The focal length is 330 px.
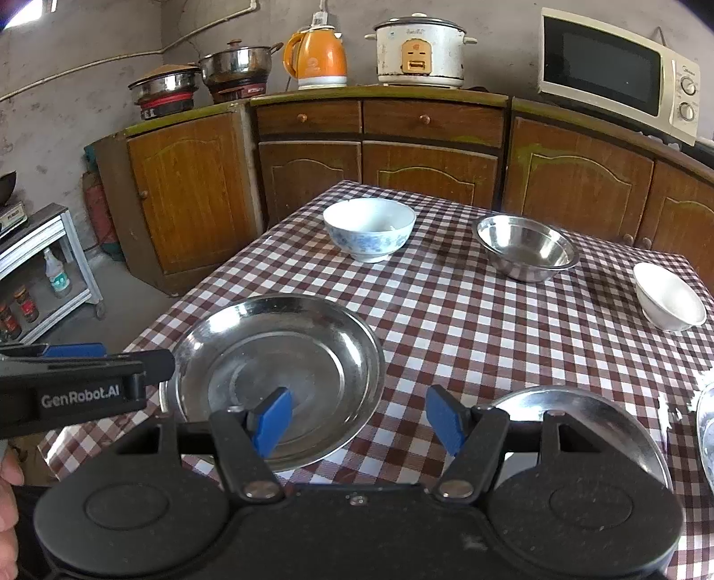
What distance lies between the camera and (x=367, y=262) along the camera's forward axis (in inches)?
18.41

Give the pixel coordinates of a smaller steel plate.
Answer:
(579, 410)

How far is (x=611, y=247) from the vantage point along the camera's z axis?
1.726 ft

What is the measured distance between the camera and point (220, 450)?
2.63 inches

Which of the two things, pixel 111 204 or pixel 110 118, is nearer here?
pixel 111 204

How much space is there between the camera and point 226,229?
3.584 feet

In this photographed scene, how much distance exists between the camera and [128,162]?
835mm

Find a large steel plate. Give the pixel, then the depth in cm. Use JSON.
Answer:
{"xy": [277, 347], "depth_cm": 34.3}

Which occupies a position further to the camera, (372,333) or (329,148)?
(329,148)

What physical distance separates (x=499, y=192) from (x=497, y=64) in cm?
61.2

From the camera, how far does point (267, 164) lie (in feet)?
3.238

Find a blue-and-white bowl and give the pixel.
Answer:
[368, 228]

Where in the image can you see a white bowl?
[669, 296]

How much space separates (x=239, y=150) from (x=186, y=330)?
829 mm

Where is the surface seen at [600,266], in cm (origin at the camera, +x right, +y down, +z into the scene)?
(41.8, -7.9, 45.9)

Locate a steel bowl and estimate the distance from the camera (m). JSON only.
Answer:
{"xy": [526, 247], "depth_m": 0.471}

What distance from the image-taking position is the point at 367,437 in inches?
10.36

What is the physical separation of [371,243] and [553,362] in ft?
0.850

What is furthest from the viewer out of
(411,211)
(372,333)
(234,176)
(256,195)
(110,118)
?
(110,118)

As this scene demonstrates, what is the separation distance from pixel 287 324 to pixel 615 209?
0.779 meters

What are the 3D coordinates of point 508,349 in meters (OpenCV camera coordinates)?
(0.162, 0.040, 0.332)

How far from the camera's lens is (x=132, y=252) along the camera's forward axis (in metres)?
1.192
